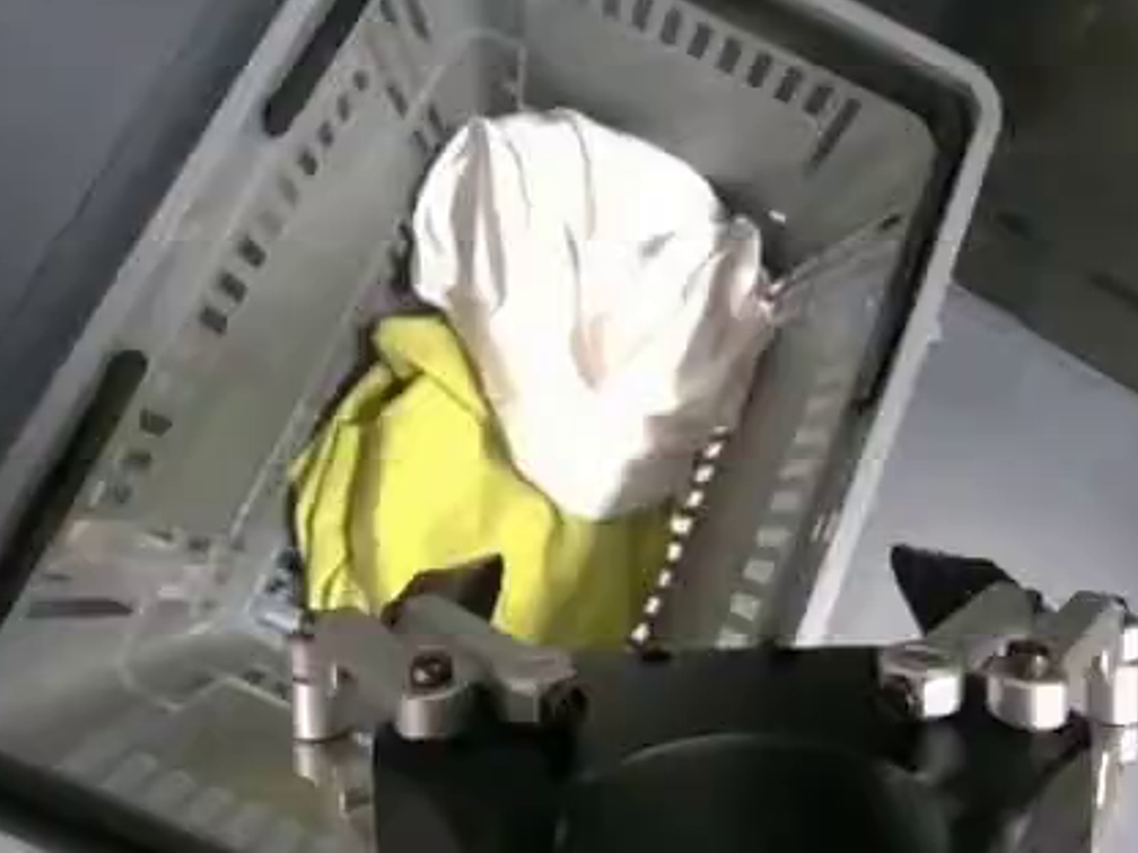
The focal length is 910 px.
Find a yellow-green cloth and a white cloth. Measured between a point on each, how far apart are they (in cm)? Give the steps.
Yellow-green cloth: pixel (411, 496), depth ≈ 49.2 cm
White cloth: pixel (589, 263), depth ≈ 50.1 cm
Gap in the image plane ≈ 16.0 cm
Depth gap = 50.1 - 49.2 = 0.9 cm
Distance = sqrt(gap in the image plane^2 + depth gap^2) = sqrt(16.0^2 + 0.9^2) = 16.0 cm
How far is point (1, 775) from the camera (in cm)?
31.7
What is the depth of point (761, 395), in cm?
52.6
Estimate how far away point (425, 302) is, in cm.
54.9
